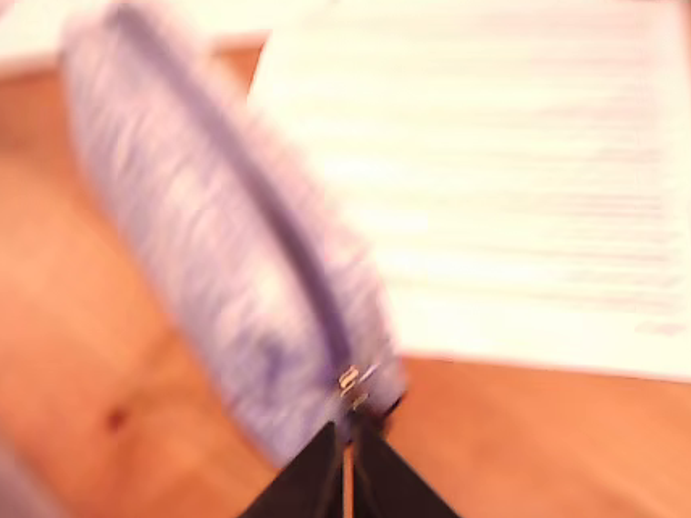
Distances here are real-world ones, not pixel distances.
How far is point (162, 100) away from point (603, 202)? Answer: Around 17.9 cm.
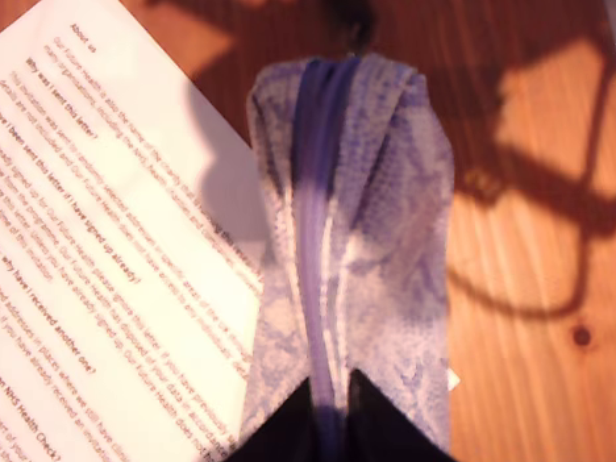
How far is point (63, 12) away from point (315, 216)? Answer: Around 17.5 cm.
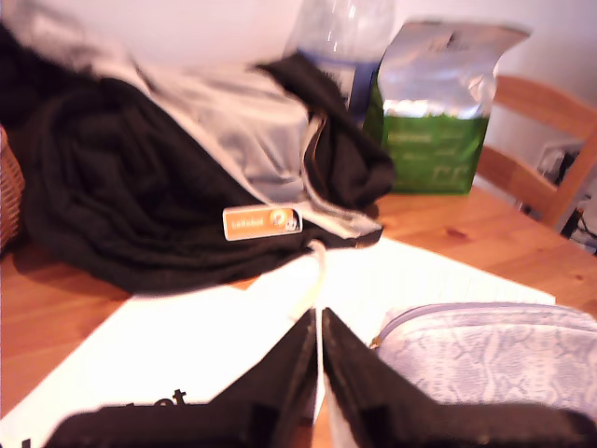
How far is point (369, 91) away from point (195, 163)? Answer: Around 31.9 cm.
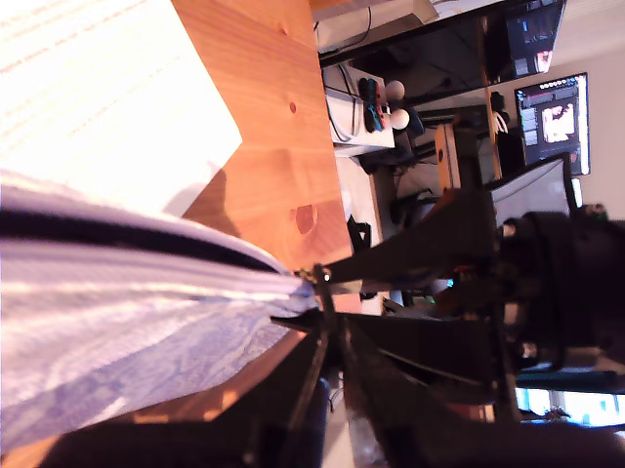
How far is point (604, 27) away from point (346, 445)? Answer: Around 275.4 cm.
